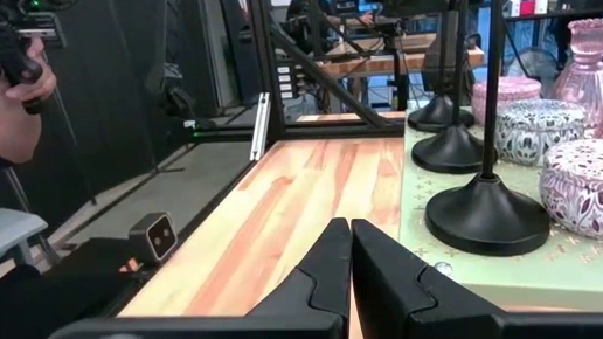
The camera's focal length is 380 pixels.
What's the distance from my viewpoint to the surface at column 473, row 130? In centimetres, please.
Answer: 37.0 cm
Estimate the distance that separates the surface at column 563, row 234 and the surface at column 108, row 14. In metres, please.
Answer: 3.305 m
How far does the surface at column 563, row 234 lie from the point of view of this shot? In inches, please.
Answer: 7.9 in
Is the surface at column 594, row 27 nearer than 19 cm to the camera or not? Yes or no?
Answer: no
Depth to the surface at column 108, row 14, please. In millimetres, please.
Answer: 2865 mm
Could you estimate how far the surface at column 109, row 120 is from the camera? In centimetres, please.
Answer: 288.5 cm
